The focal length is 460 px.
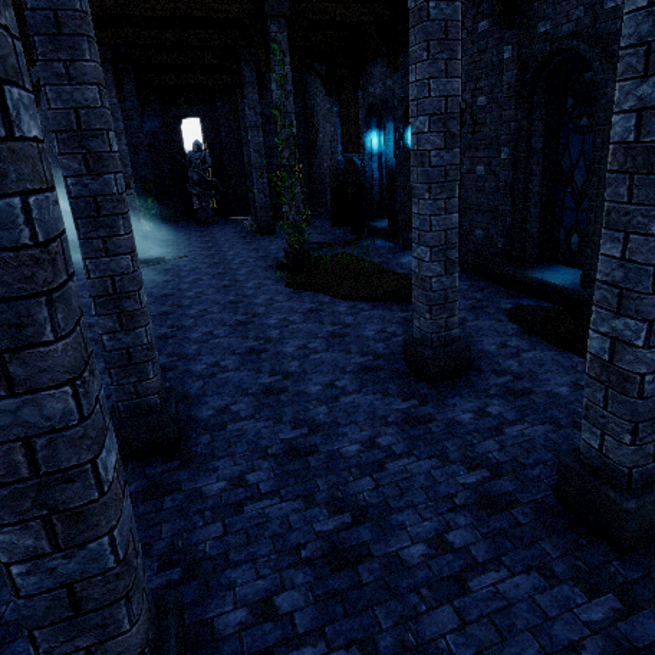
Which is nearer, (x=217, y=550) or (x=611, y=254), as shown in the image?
(x=611, y=254)

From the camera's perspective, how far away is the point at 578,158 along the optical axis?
8118 millimetres

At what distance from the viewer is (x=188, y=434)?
5.89 meters

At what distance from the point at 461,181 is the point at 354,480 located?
8637 mm

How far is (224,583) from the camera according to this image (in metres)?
3.91

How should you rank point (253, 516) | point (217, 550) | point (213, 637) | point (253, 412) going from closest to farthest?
point (213, 637) → point (217, 550) → point (253, 516) → point (253, 412)

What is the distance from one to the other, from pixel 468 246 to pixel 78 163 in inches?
362

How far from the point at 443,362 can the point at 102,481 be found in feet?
16.1

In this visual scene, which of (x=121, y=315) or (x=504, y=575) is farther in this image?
(x=121, y=315)

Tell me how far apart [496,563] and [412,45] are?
5.50 metres

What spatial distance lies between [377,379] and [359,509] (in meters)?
2.50

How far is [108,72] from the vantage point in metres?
15.4

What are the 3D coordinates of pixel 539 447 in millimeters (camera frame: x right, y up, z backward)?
(2321, -1279, -5088)

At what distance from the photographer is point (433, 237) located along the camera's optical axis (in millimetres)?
5861

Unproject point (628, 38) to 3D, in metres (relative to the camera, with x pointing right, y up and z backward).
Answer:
(1.99, 1.92, -2.80)

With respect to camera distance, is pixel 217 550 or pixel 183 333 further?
pixel 183 333

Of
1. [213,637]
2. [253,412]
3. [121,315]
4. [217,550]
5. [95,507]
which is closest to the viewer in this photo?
[95,507]

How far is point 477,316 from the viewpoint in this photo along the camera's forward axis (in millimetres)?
8748

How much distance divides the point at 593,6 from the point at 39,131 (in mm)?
8419

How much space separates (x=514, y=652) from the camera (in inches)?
127

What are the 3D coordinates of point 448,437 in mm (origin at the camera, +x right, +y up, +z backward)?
(1407, -1232, -5389)

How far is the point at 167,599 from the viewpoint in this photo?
10.6ft

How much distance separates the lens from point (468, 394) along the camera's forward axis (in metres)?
6.21
